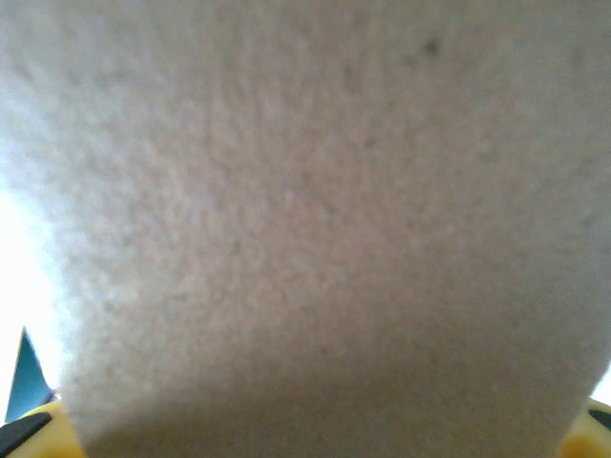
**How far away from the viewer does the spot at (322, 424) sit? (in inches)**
The spot at (322, 424) sits about 2.7 in away.

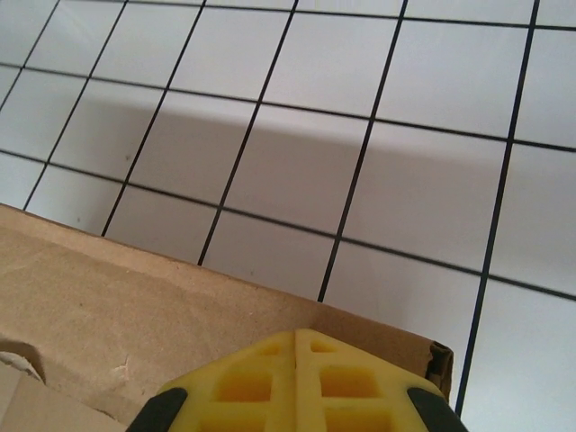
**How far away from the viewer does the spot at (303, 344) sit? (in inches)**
The spot at (303, 344) sits about 3.2 in away.

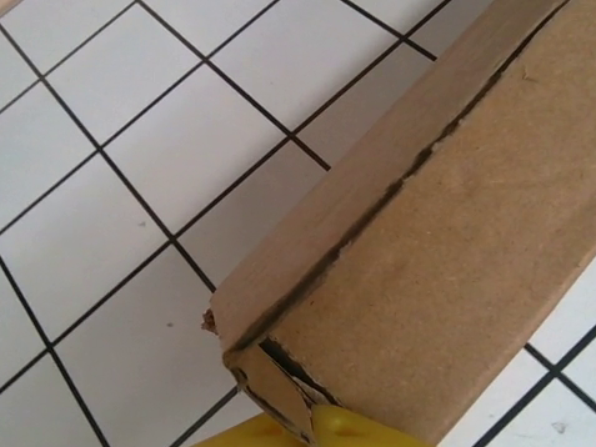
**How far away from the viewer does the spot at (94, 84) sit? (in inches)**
The spot at (94, 84) sits about 15.0 in away.

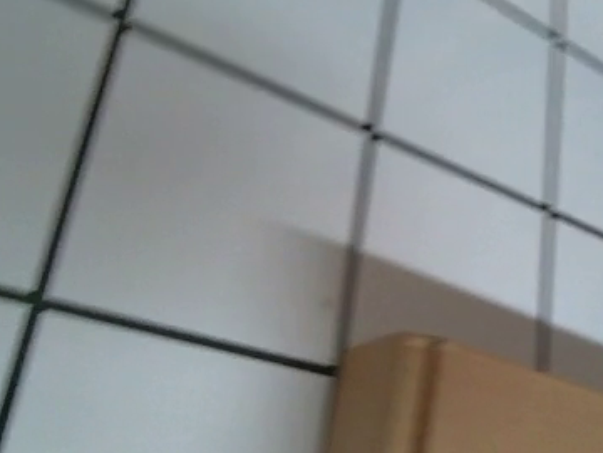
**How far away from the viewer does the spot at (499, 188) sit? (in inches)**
The spot at (499, 188) sits about 11.7 in away.

